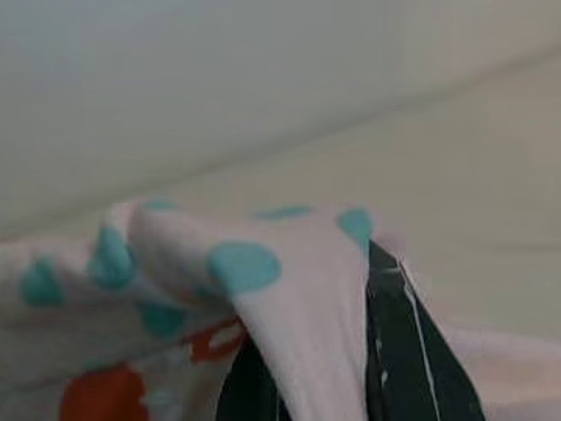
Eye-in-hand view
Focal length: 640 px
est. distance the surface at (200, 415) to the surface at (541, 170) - 806 mm
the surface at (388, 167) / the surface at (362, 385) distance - 794 mm
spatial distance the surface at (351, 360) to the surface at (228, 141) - 825 mm
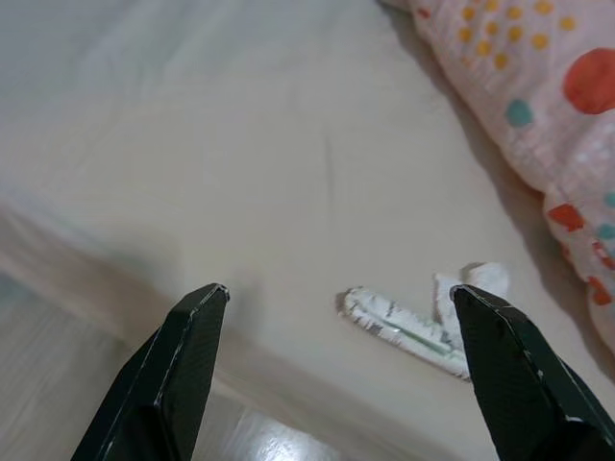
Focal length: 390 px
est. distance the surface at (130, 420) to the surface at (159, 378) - 8 mm
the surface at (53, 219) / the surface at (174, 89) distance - 151 mm
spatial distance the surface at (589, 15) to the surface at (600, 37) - 22 mm
